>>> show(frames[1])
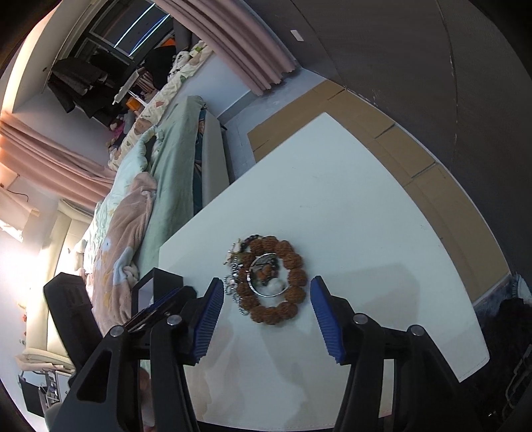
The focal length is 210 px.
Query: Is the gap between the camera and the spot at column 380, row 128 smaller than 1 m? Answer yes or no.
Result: Yes.
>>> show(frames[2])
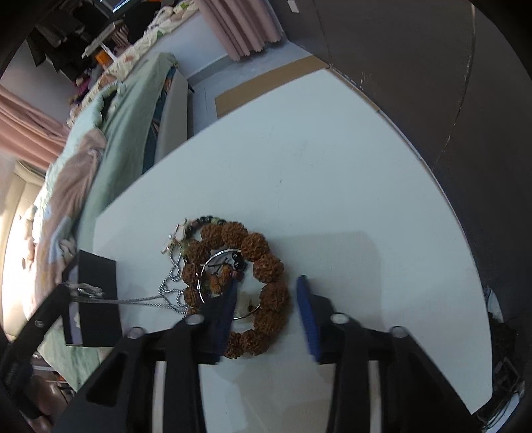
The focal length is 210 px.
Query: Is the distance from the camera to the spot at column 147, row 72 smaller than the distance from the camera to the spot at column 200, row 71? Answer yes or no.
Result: Yes.
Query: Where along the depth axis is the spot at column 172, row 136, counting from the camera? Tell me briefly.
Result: Somewhere near 0.716 m.
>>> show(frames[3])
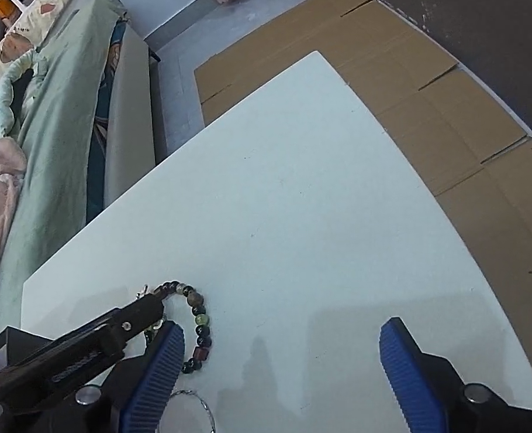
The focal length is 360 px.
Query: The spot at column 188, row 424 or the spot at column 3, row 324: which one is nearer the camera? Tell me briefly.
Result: Should be the spot at column 188, row 424.
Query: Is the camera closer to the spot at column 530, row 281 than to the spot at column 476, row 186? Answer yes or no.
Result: Yes.
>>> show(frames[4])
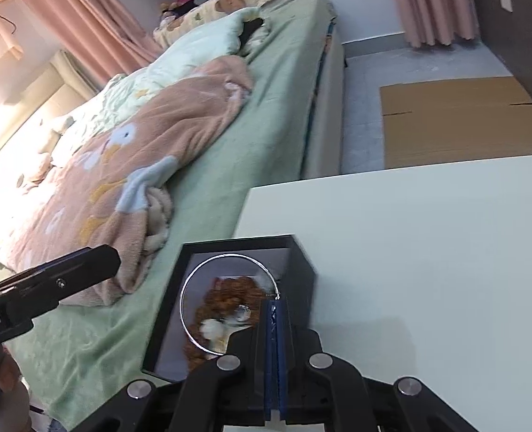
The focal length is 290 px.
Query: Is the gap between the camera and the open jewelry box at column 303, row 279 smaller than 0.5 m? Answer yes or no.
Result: Yes.
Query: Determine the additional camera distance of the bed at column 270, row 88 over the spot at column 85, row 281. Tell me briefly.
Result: by 0.421 m
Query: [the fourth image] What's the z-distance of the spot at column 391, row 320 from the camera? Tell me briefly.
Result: 0.185 m, roughly.
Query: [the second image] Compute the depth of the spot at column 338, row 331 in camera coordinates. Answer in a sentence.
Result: The depth is 0.070 m.
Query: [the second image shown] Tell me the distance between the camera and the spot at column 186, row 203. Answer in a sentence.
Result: The spot at column 186, row 203 sits about 0.193 m away.
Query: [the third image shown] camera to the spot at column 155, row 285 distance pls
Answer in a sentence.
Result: Its depth is about 0.260 m.
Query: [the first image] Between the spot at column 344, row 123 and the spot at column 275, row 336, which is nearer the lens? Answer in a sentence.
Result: That's the spot at column 275, row 336.
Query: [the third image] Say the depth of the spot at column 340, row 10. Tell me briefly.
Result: About 1.037 m from the camera.
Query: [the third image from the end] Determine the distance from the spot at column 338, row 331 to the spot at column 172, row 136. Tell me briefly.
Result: Close to 0.870 m.
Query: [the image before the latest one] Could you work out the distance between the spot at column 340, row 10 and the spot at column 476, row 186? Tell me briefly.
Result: Close to 0.781 m.
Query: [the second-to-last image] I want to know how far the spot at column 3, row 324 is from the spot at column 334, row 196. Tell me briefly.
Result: Straight line: 0.485 m.
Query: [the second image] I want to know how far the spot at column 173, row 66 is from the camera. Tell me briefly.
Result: Maybe 0.972 m.
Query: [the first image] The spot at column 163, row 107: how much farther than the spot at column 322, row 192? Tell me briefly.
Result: Estimated 1.127 m.
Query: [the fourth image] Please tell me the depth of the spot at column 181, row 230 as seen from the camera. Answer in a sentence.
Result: The camera is 0.371 m from the spot at column 181, row 230.
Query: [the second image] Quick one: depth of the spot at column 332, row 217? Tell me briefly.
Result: 0.133 m.
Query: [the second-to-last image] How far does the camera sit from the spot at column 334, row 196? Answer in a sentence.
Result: It's 0.209 m away.
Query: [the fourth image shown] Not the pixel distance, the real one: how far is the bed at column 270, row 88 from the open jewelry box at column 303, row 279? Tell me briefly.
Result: Estimated: 0.462 m.
